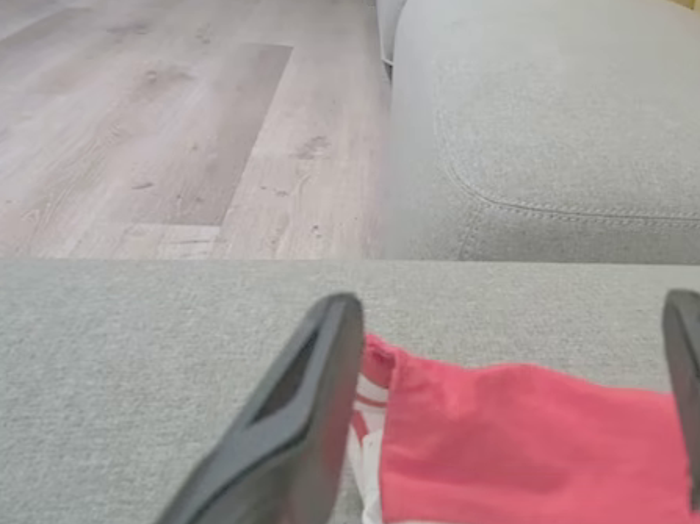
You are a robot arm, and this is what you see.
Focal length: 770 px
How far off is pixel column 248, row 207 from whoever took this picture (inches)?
51.5 in.

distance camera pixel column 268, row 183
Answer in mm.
1409 mm.

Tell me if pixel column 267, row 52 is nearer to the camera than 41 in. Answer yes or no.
No.

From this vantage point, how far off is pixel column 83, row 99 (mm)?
1775 mm.

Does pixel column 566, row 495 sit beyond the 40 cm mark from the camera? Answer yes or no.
No.

